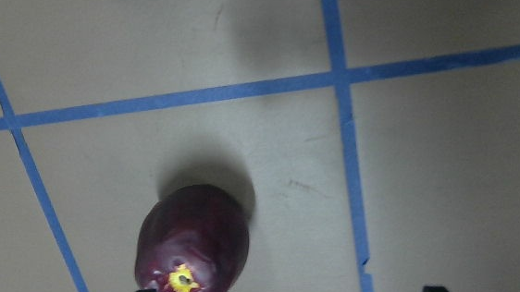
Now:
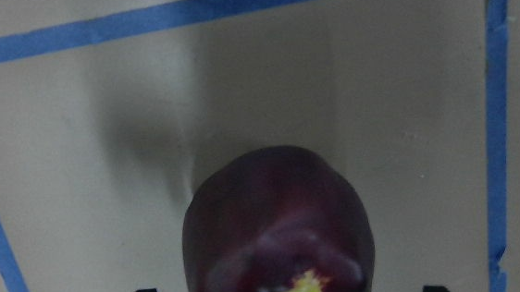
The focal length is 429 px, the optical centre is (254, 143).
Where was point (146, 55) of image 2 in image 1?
[130, 125]
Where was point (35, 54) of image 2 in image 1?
[70, 121]
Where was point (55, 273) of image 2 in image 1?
[82, 240]
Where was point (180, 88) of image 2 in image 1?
[150, 144]
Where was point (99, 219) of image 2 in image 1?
[106, 212]
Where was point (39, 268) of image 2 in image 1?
[74, 235]
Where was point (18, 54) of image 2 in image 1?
[61, 120]
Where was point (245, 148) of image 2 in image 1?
[190, 180]
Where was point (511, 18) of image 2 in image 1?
[356, 117]
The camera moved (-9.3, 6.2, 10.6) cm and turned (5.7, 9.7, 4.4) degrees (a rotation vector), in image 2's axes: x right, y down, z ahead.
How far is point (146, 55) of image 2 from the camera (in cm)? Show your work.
Match in image 1: (130, 125)
Lens distortion: small
With the camera's turn undone = (130, 125) rotated by (-5.7, -9.7, -4.4) degrees = (47, 181)
Shift in y = 181 - 55 = 126 px
Pixels from centre = 181 - 143 = 38 px
Depth = (focal length * move down - pixels from centre * move ahead) / shift = (429 * 6.2 - 38 * 10.6) / 126 = (2659.8 - 402.8) / 126 = 2257 / 126 = 17.9 cm
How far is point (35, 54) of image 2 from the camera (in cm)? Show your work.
Match in image 1: (70, 121)
Lens distortion: small
With the camera's turn undone = (70, 121) rotated by (-5.7, -9.7, -4.4) degrees = (-24, 182)
Shift in y = 182 - 54 = 128 px
Pixels from centre = 182 - 143 = 39 px
Depth = (focal length * move down - pixels from centre * move ahead) / shift = (429 * 6.2 - 39 * 10.6) / 128 = (2659.8 - 413.4) / 128 = 2246.4 / 128 = 17.6 cm
